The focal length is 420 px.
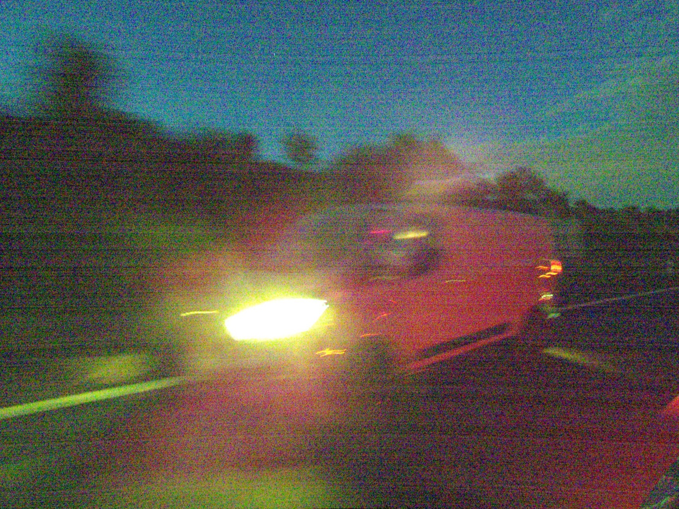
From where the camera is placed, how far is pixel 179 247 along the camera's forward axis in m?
14.5

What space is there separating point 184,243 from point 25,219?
440cm

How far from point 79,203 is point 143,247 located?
122 inches

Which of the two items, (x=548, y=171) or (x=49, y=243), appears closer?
(x=49, y=243)

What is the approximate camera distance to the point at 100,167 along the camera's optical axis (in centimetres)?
1476

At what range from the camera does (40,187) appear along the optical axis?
528 inches

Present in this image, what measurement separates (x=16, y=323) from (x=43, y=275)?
352 cm

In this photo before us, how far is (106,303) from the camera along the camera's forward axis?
10194mm

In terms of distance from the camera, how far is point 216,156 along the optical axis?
19.4 metres

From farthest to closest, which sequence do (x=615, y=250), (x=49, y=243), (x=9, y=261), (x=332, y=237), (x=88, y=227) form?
(x=615, y=250) → (x=88, y=227) → (x=49, y=243) → (x=9, y=261) → (x=332, y=237)

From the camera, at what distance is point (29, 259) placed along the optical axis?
11.2 meters

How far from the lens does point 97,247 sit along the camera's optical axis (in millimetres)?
12923

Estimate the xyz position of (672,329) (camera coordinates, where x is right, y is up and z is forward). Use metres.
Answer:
(6.53, -1.41, 8.06)

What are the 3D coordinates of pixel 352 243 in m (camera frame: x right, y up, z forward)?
(0.15, 0.11, 4.60)

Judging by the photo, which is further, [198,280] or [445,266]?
[198,280]

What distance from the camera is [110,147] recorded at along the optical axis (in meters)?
15.0

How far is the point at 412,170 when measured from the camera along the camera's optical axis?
31005 millimetres

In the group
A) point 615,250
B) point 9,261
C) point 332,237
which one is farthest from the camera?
point 615,250

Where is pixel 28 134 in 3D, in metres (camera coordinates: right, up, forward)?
(-10.84, 4.03, 15.03)

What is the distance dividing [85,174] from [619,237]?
43.3 m

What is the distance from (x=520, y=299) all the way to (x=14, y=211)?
14.8 metres

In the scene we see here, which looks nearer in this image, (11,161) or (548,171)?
(11,161)

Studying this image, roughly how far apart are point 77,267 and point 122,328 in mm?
4500
